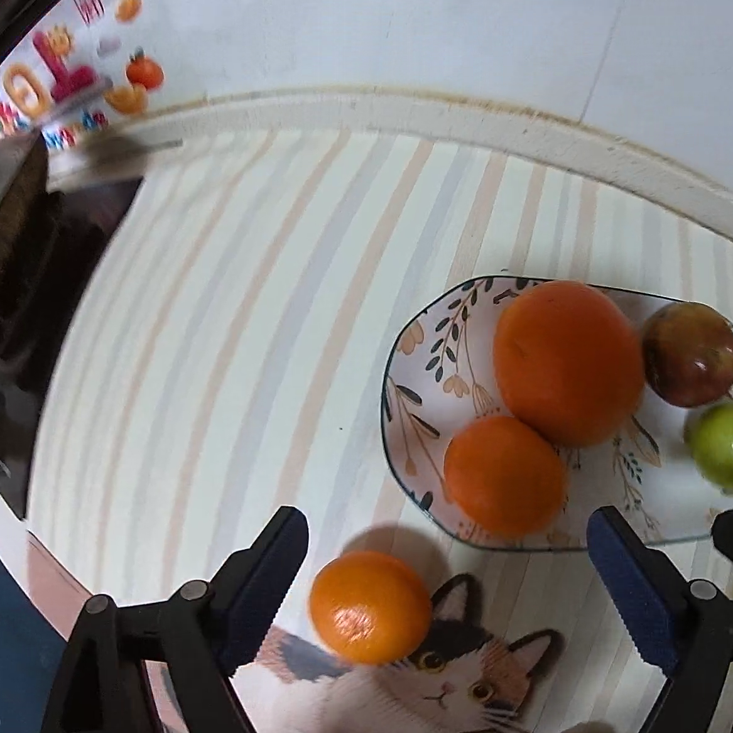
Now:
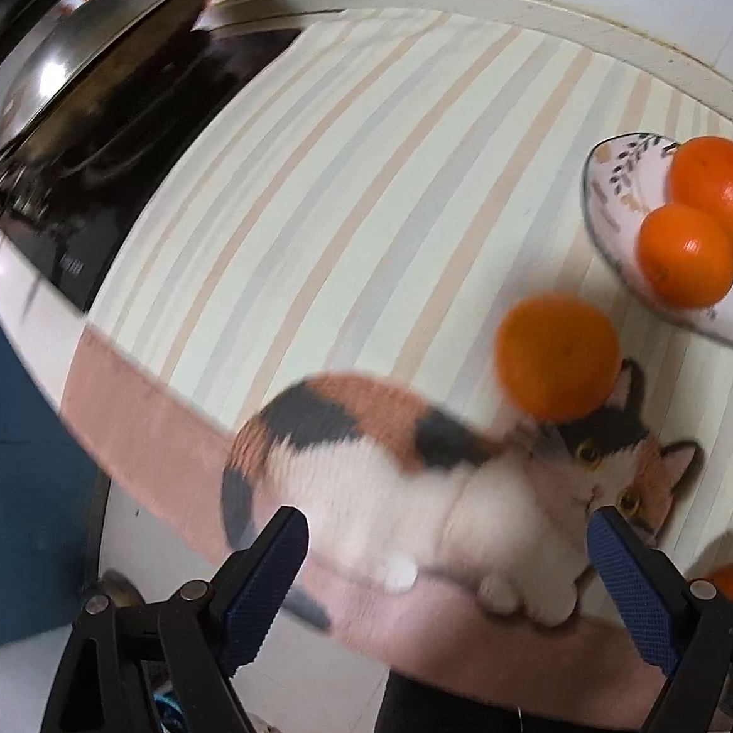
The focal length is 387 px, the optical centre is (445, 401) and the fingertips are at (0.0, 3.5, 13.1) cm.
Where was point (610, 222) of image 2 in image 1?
[427, 430]
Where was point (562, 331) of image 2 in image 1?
[368, 593]
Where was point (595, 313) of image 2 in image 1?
[401, 568]
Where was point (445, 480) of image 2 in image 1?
[313, 687]
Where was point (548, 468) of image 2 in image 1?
[397, 674]
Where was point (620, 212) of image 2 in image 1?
[441, 406]
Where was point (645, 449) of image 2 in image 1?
[491, 649]
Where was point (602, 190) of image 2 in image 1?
[414, 390]
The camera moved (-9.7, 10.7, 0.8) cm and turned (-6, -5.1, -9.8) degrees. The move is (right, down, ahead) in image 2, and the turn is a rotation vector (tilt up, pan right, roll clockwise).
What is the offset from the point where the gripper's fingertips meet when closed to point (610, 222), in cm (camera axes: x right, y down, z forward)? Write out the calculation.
Same point in image 1: (427, 430)
Lens distortion: too large to triangulate
Estimated depth ≈ 21.0 cm
Right of the camera ≈ 10.5 cm
Down from the camera ≈ -11.4 cm
From the fingertips = (right, down, depth) − fingertips = (10.5, -11.4, 21.0) − (0.0, 3.5, 13.1) = (10.5, -14.9, 7.9) cm
Between the fingers? no
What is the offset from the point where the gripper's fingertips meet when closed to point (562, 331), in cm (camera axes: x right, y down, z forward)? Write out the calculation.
Same point in image 1: (368, 593)
Lens distortion: too large to triangulate
Estimated depth ≈ 16.7 cm
Right of the camera ≈ 5.3 cm
Down from the camera ≈ -3.2 cm
From the fingertips = (right, down, depth) − fingertips = (5.3, -3.2, 16.7) − (0.0, 3.5, 13.1) = (5.3, -6.7, 3.6) cm
Between the fingers? no
